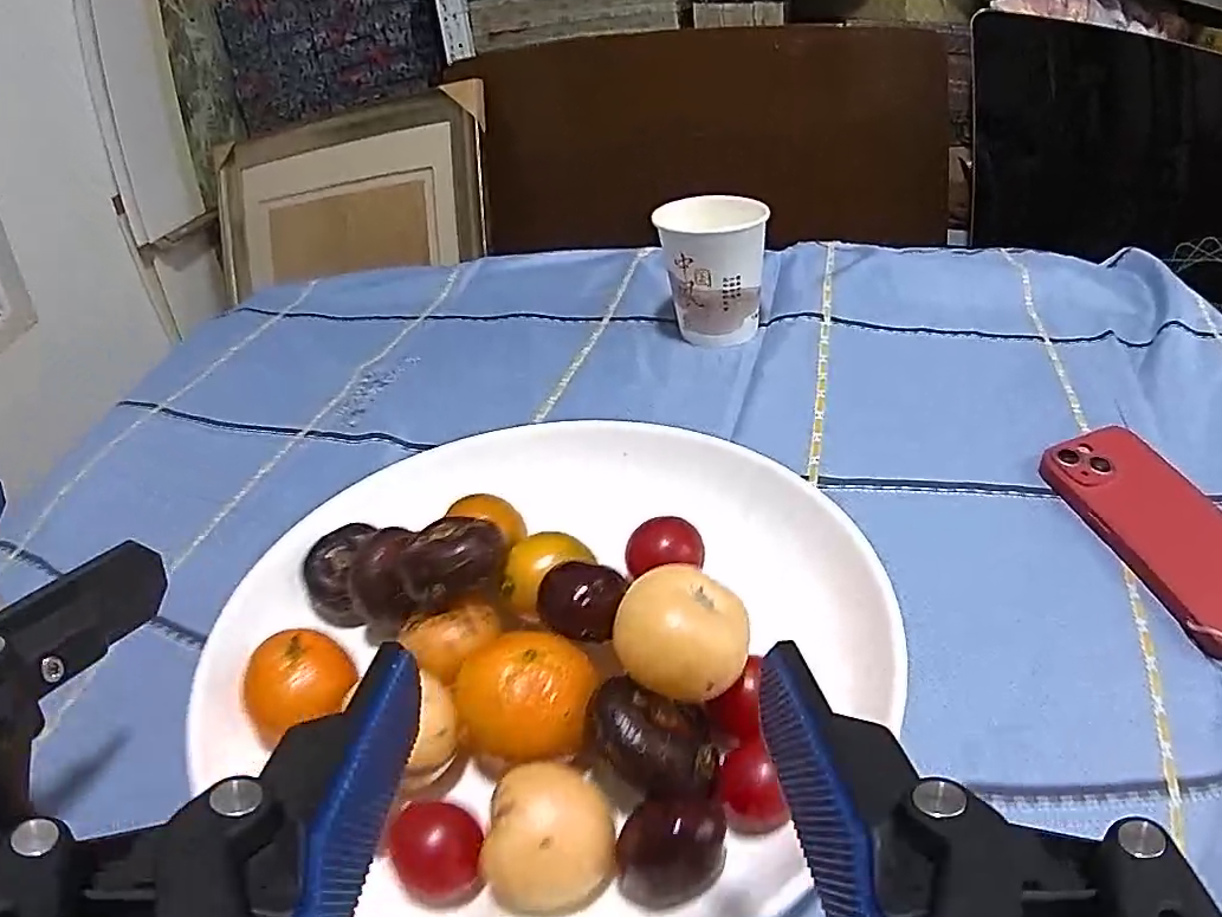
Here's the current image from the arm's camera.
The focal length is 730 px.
What does the white paper cup at pixel (709, 233) measure across (inches)? 2.3 inches
Looking at this photo, is the white paper cup at pixel (709, 233) or the red phone at pixel (1163, 527) farther from where the picture was taken? the white paper cup
